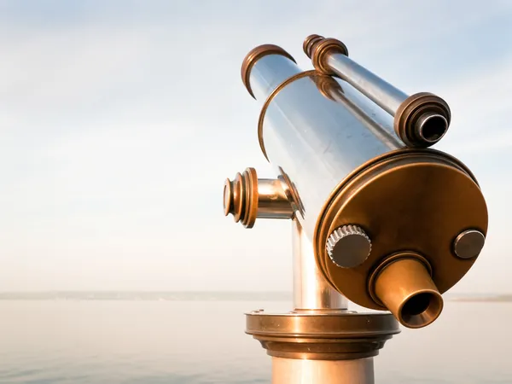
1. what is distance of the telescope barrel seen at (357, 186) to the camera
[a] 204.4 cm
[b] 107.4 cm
b
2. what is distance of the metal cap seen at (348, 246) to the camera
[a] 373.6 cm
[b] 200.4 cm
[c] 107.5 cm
c
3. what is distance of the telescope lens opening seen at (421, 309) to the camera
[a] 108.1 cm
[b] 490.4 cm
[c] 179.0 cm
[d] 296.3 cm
a
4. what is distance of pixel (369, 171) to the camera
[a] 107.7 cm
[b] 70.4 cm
a
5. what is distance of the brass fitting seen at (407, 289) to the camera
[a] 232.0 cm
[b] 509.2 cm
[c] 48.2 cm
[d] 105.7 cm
d
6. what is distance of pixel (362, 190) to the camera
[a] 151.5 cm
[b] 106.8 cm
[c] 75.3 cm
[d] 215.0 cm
b
